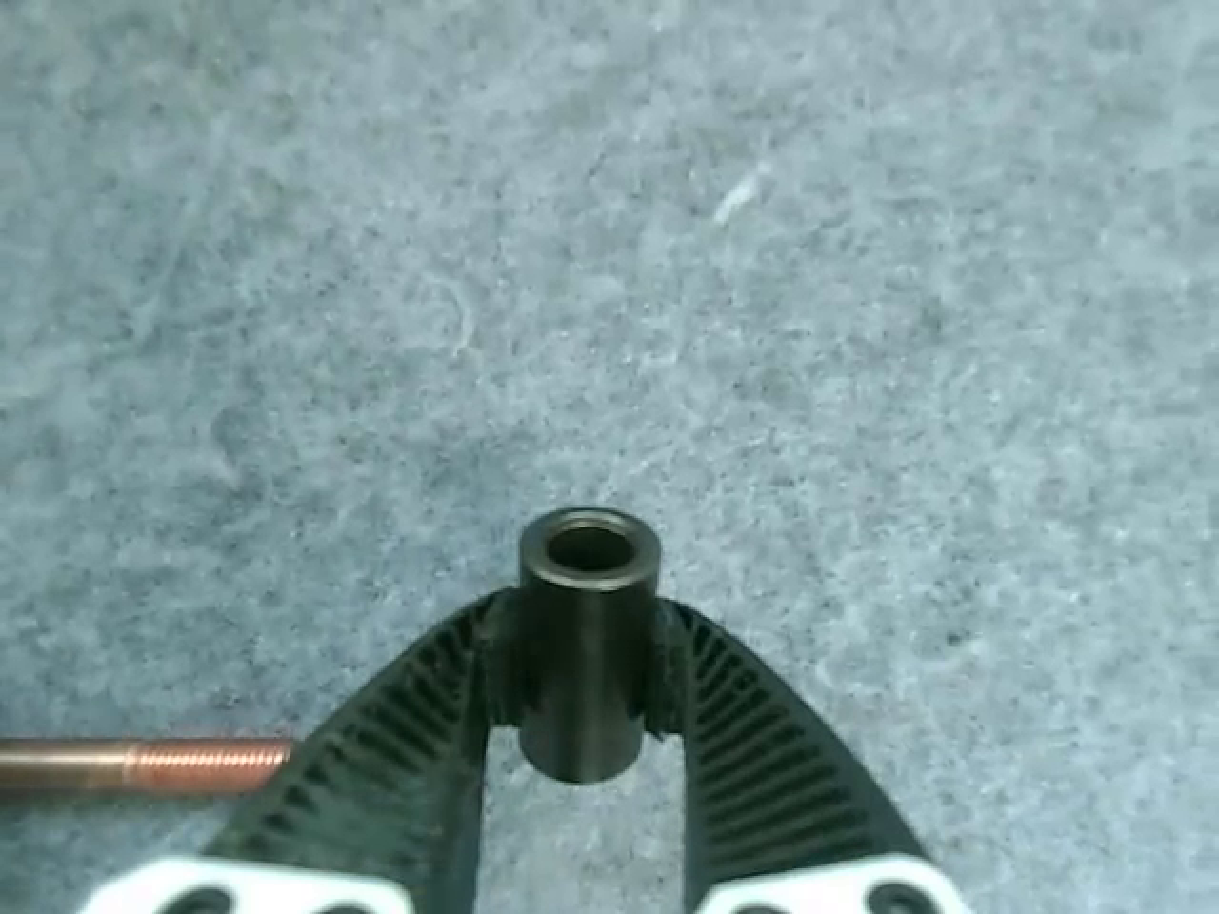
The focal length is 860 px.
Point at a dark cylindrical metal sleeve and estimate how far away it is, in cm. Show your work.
Position in the image: (591, 560)
Edges: (574, 782), (593, 508)
Size in the image = √((593 - 574)² + (782 - 508)²) = 275 px
True size ≈ 3.9 cm
Distance from the camera = focal length × true size / size in the image = 860 × 3.9 / 275 = 12.2 cm
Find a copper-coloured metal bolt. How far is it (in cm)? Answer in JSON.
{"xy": [145, 766], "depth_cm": 15.4}
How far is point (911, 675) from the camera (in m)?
0.149
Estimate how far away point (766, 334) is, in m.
0.154
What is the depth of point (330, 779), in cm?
8.6
